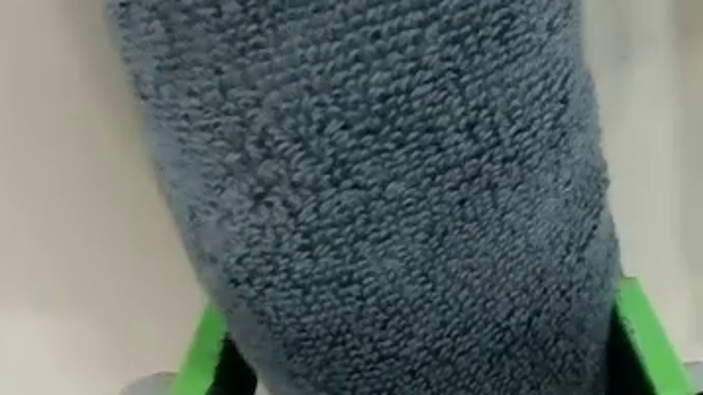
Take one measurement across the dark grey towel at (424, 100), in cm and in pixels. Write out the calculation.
Physical span ≈ 6.4 cm
Edges: (143, 117), (594, 90)
Span in pixels = √((594 - 143)² + (117 - 90)²) = 452 px
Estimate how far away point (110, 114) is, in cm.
14.5
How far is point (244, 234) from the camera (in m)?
0.09
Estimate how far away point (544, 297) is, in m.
0.10
